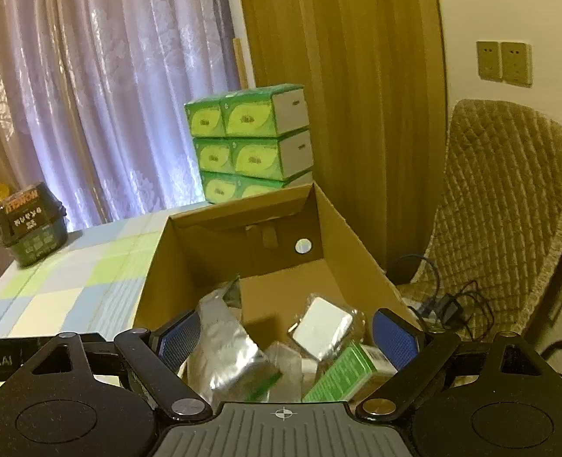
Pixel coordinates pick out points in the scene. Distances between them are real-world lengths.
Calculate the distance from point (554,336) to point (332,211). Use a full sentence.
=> Taking depth into account, point (554,336) and point (332,211) are 59.5 cm apart.
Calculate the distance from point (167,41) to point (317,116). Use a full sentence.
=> Taking depth into account, point (167,41) and point (317,116) are 103.5 cm apart.
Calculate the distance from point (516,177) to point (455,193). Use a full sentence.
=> Taking depth into account, point (516,177) and point (455,193) are 21.9 cm apart.
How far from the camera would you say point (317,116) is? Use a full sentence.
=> From where the picture was taken, point (317,116) is about 74.1 cm away.
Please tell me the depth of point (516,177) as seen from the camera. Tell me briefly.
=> The distance from the camera to point (516,177) is 50.3 cm.
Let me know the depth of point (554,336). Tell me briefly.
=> The z-distance from the camera to point (554,336) is 48.9 cm.
